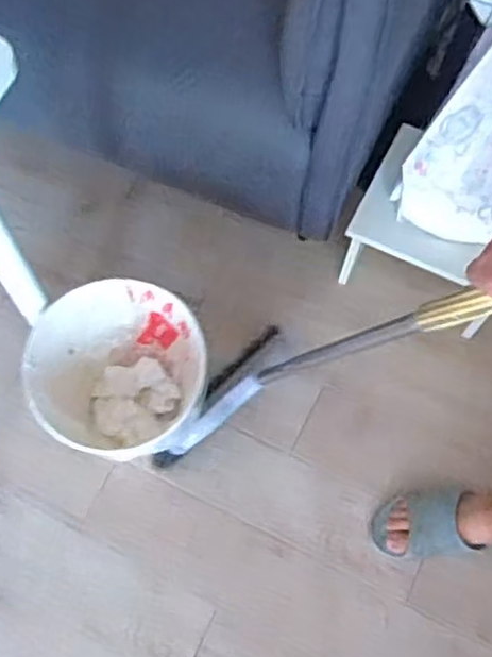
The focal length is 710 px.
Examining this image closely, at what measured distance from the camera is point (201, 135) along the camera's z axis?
3.830 ft

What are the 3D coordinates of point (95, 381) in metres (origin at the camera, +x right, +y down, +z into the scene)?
(-0.280, 0.098, 1.289)

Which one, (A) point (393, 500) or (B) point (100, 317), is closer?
(B) point (100, 317)

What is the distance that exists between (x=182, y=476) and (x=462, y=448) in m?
0.501

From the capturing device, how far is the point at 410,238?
1.212 metres

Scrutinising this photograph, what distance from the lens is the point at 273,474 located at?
126.4 cm

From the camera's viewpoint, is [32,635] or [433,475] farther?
[433,475]

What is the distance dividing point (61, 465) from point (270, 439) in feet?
1.277

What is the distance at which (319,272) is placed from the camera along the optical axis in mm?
1408

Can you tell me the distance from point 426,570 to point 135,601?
19.63 inches

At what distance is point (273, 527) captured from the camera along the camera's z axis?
1.227 m

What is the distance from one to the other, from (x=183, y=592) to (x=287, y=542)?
200 mm

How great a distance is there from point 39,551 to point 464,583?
72.8cm

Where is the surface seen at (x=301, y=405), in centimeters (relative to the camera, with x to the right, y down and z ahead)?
(10.2, 14.5, 132.4)

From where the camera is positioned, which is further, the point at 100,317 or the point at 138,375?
the point at 138,375

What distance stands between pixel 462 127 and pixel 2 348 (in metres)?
0.910

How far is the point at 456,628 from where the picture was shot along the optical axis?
117.6cm

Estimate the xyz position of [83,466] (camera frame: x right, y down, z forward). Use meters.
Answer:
(-0.297, 0.251, 1.255)

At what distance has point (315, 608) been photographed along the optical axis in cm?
118.4

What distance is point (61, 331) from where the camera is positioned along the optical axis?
44.07 inches

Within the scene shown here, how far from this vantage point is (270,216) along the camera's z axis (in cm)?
126.4
